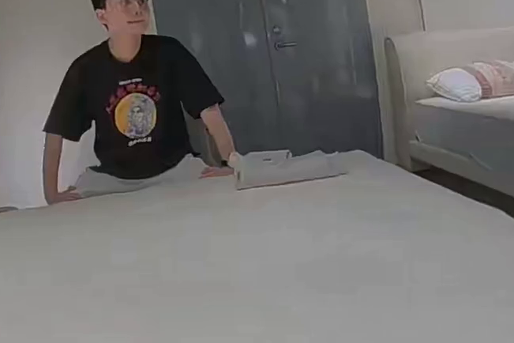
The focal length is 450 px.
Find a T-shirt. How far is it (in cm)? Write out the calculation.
Location: (136, 98)
Endpoints: (98, 159), (173, 39)
Size in the image = √((173 − 98)² + (159 − 39)²) = 142 px
True size ≈ 52.5 cm
Distance from the camera = focal length × true size ÷ size in the image = 450 × 52.5 ÷ 142 = 166.4 cm
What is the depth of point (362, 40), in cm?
287.6
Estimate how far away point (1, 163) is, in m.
2.897
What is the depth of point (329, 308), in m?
0.554
